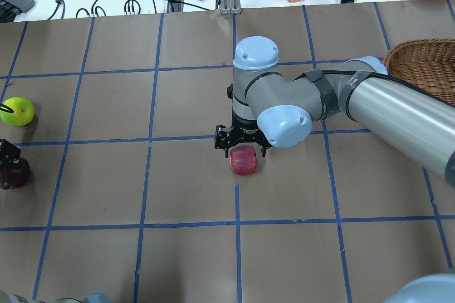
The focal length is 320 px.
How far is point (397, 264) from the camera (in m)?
0.727
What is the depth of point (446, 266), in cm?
72.0
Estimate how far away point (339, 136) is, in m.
0.867
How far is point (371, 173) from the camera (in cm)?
82.3
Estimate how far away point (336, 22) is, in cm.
103.2
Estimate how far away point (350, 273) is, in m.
0.726
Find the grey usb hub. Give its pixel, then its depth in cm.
(20, 0), 122.7 cm
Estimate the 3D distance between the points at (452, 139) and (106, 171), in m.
0.782
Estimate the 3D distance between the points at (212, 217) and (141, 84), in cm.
47.1
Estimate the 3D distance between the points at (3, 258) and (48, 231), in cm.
11.5
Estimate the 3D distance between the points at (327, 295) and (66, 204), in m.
0.678
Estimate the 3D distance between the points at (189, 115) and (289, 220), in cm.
39.9
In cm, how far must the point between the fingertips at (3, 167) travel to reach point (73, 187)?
17.5
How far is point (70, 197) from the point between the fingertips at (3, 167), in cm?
18.2
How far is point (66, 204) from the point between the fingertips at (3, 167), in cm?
18.3
